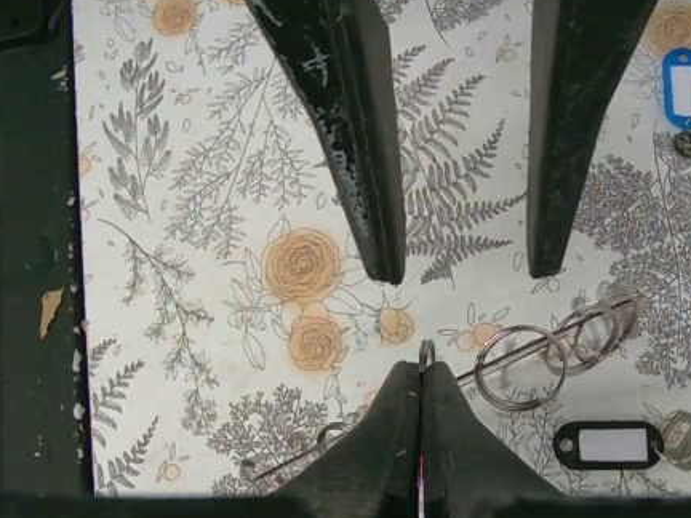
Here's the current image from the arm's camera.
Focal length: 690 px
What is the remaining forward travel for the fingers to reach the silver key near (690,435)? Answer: Approximately 0.069 m
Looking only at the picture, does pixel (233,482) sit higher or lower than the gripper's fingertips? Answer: Lower
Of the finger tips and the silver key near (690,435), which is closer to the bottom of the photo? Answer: The silver key near (690,435)
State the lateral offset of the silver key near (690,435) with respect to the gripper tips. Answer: Right 0.121 m
